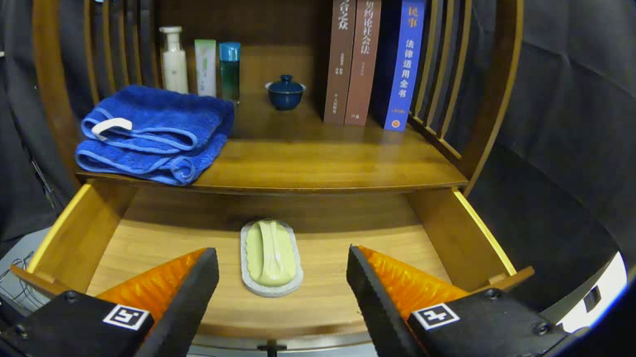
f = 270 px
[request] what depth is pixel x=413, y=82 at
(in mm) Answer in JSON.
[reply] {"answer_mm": 396}
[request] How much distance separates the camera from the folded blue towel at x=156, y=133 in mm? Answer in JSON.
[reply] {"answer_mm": 270}
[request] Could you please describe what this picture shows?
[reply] A gripper with orange pads faces an open wooden drawer holding a pale oval object, beneath a shelf with a folded blue cloth, some bottles, a small lidded pot and books.
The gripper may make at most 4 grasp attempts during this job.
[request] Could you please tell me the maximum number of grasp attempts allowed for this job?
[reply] The gripper may make at most 4 grasp attempts.
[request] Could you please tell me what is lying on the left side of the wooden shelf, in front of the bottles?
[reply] A folded blue towel
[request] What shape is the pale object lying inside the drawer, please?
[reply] A rounded oval
